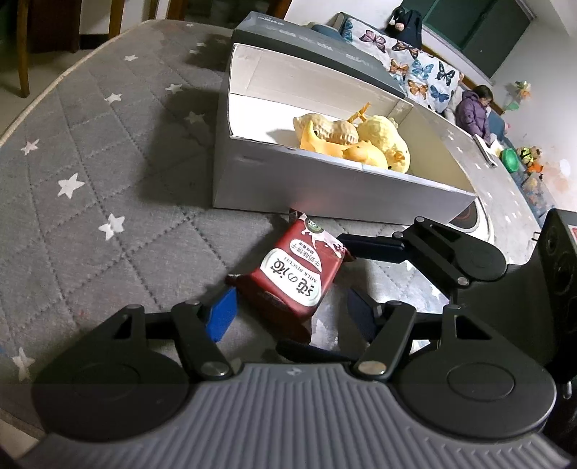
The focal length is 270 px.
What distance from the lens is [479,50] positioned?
2.006m

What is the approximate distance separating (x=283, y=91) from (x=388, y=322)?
0.999ft

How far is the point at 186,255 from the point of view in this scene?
0.549 feet

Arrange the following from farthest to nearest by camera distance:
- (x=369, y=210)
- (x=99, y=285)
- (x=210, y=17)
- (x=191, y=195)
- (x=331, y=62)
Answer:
1. (x=210, y=17)
2. (x=331, y=62)
3. (x=369, y=210)
4. (x=191, y=195)
5. (x=99, y=285)

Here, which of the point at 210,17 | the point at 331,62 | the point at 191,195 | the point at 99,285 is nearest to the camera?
the point at 99,285

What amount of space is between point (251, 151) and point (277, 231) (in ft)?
0.240

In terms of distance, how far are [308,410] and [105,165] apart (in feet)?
0.743

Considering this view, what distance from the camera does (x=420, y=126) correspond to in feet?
1.115

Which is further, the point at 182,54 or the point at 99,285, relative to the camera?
the point at 182,54

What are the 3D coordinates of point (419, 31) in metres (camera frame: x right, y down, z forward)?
(0.985, -1.508, 1.512)

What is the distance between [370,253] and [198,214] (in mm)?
131

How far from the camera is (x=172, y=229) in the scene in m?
0.173

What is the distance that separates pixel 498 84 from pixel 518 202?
9.652 feet

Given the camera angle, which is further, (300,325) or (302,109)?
(302,109)

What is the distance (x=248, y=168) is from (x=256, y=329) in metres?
0.103

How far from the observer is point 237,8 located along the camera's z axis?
232.9cm

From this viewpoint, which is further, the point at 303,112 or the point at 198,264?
the point at 303,112

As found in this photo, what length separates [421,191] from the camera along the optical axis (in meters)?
0.221

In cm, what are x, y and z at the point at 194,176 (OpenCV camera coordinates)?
(-8.3, -3.8, 20.7)

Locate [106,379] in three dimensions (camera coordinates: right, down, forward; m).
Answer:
(-0.046, 0.039, 0.044)

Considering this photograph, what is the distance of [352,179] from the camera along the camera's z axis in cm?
19.1

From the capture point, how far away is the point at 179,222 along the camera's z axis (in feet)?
0.586

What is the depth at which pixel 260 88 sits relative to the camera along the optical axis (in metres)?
0.295
